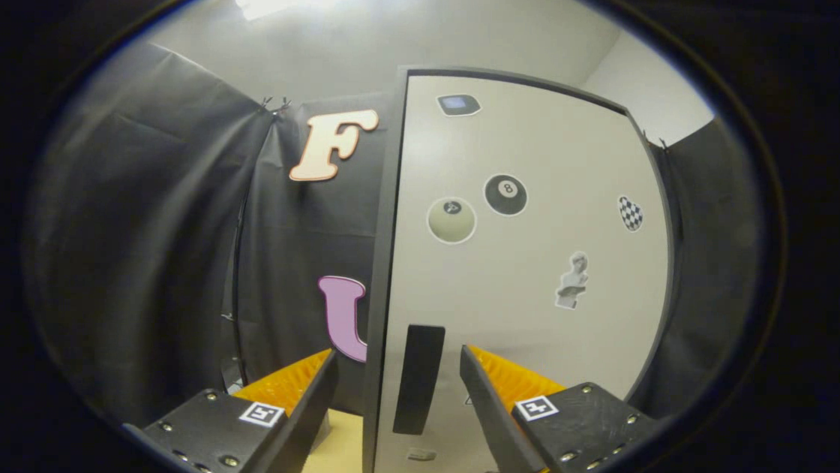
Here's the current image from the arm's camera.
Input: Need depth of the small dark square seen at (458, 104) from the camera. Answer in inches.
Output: 8.9 inches, roughly.
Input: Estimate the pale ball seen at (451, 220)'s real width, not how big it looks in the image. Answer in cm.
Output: It measures about 4.3 centimetres.
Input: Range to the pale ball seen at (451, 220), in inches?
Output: Maybe 8.5 inches.
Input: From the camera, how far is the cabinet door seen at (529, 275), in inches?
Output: About 8.0 inches.
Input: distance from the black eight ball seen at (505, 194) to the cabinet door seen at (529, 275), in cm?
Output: That's roughly 9.0 centimetres.
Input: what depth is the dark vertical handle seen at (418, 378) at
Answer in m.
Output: Estimated at 0.203 metres.
